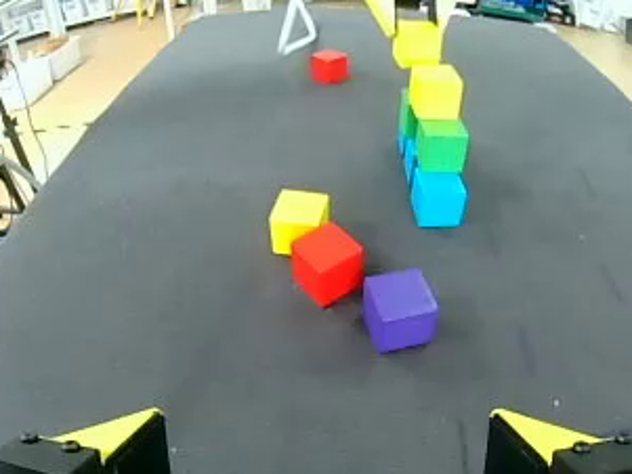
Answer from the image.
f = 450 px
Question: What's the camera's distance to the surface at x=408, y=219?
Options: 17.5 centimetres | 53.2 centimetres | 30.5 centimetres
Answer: 30.5 centimetres

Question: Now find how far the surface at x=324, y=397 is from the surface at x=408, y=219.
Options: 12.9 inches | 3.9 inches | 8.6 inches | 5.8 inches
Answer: 5.8 inches

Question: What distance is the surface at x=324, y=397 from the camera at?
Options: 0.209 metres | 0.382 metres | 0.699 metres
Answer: 0.209 metres

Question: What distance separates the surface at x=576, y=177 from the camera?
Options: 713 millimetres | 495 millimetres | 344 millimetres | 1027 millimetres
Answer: 344 millimetres

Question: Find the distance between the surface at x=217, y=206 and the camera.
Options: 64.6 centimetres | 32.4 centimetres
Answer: 32.4 centimetres

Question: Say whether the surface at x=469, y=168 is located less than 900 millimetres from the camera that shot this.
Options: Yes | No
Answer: Yes

